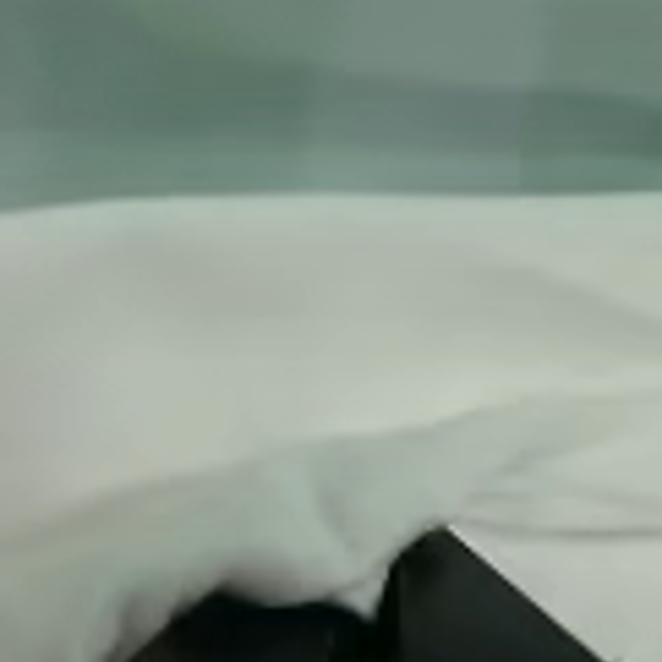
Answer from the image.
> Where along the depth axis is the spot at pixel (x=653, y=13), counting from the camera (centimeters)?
21.0 cm
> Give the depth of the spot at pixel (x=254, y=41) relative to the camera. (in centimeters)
17.3 cm
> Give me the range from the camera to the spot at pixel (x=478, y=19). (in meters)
0.191 m
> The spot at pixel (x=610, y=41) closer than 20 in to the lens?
yep
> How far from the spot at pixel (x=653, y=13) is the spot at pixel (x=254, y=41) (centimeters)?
7.4 cm
